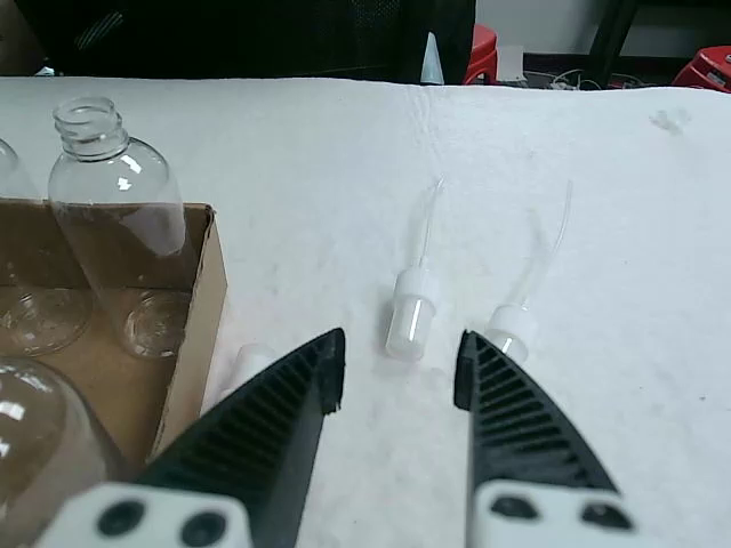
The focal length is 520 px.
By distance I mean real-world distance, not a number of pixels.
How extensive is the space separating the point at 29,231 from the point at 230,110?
221 millimetres

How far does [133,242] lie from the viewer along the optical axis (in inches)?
7.51

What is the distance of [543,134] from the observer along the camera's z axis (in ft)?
1.337

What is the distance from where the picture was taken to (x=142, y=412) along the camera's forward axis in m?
0.232

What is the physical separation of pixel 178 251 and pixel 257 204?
0.131 m

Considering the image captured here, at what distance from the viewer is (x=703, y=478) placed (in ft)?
0.709

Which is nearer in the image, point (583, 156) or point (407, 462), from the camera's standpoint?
point (407, 462)

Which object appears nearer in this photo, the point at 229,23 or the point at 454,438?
the point at 454,438

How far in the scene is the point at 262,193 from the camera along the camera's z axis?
13.54 inches

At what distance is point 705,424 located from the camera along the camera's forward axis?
0.233 metres

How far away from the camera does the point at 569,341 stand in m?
0.263

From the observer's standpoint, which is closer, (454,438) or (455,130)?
(454,438)

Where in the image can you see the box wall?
(201,307)

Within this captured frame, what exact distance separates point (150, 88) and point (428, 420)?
0.368 meters

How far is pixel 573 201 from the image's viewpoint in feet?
1.140

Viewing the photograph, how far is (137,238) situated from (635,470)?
0.724ft

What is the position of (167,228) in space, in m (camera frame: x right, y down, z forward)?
(-0.072, -0.014, 0.195)

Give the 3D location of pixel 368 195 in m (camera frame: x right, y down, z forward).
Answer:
(0.006, -0.047, 0.344)
